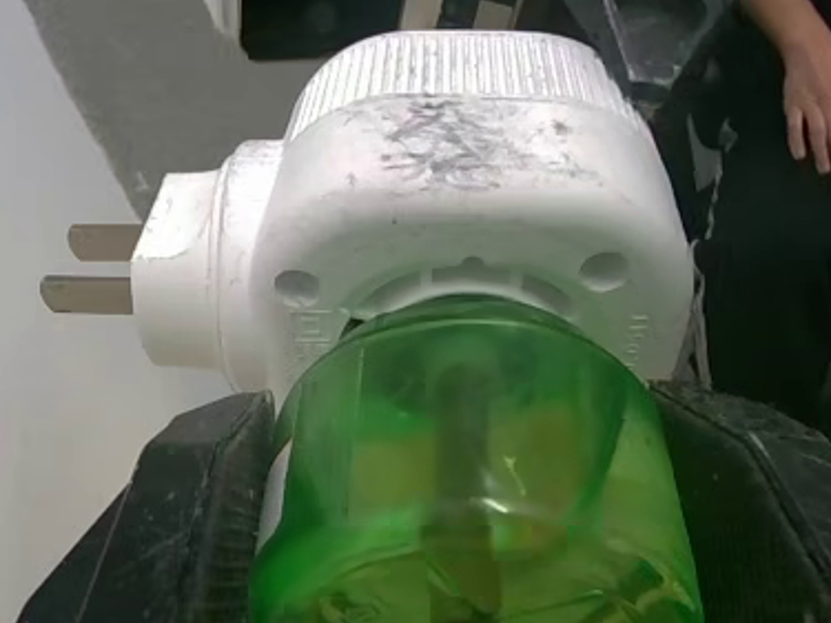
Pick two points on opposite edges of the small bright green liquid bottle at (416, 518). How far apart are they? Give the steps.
Actual span ≈ 3.6 cm
Endpoints: (264, 518), (681, 518)
Span in the image = 681 − 264 = 417 px
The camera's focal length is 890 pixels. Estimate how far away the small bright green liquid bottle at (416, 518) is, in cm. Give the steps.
Distance = focal length × actual span / span in the image = 890 × 3.6 / 417 = 7.7 cm
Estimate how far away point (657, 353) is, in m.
0.099
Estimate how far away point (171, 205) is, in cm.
11.2
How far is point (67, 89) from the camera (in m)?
0.649
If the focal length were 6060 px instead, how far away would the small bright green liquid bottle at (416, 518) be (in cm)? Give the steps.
Distance = focal length × actual span / span in the image = 6060 × 3.6 / 417 = 52.3 cm
